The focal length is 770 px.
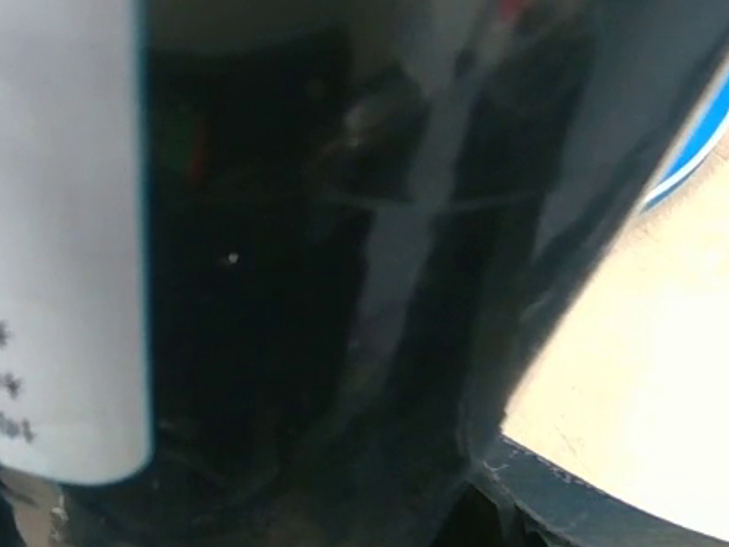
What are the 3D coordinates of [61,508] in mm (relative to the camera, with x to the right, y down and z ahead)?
(-27, 21, 65)

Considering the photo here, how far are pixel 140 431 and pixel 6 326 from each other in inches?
0.53

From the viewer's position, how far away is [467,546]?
0.342 ft

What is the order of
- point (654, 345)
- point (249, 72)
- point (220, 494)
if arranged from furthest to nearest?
point (654, 345)
point (220, 494)
point (249, 72)

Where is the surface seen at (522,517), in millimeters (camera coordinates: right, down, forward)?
(17, 27, 88)

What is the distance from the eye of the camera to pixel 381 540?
0.081 metres

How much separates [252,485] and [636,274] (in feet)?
1.006

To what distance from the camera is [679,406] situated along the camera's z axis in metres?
0.327

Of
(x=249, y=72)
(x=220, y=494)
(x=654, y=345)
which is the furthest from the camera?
(x=654, y=345)

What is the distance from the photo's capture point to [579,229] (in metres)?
0.061

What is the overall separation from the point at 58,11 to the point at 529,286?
0.041 meters

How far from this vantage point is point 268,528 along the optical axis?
0.070m

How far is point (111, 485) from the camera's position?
62 mm

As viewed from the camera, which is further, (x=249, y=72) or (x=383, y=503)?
(x=383, y=503)

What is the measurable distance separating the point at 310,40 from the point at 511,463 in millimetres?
75

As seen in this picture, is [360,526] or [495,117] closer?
[495,117]

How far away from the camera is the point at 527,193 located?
0.178 ft

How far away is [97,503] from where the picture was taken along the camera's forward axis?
0.064 meters

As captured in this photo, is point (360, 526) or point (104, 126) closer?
point (104, 126)

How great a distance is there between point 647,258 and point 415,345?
31.0cm

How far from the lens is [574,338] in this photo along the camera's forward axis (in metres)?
0.336

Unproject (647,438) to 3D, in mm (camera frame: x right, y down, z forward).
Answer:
(110, 65, 323)

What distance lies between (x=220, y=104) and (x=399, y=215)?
14mm
